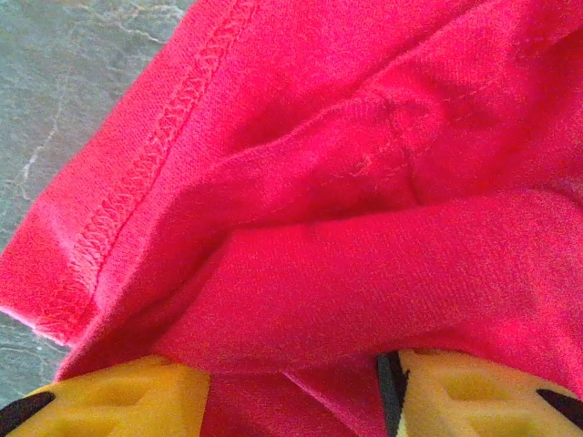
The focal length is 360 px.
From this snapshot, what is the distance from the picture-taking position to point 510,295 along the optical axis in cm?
7.6

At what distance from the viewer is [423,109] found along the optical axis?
0.259 feet

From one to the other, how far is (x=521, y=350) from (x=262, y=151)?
0.242 ft

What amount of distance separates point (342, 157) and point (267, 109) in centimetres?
2.0

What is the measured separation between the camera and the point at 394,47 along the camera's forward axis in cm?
7.9

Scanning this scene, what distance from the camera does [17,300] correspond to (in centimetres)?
8.9

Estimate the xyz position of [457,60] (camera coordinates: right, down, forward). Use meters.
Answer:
(0.037, -0.034, 0.076)

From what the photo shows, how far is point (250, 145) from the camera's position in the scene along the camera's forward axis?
3.17 inches

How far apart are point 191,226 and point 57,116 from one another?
4.2 cm

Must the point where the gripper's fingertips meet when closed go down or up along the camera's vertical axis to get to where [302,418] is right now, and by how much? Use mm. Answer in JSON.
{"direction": "down", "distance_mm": 17}

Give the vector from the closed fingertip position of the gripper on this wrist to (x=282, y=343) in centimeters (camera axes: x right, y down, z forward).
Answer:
(-0.2, -0.8, -1.8)

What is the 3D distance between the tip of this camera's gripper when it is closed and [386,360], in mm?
25

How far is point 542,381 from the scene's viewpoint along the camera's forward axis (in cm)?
6.5

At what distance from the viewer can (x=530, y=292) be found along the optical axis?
7.6 cm

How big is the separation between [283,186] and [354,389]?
0.05 m

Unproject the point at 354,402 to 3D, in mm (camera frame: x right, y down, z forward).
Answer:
(17, 46, 90)

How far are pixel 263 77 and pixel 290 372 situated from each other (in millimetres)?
70

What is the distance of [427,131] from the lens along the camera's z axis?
8.0 centimetres

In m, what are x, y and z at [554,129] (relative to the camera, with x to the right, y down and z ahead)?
(0.058, -0.020, 0.077)

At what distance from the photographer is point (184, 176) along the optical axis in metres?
0.08

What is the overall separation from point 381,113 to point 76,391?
0.08 m

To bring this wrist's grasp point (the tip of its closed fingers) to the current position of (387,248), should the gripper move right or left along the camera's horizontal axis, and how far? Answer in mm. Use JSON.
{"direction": "right", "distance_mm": 20}
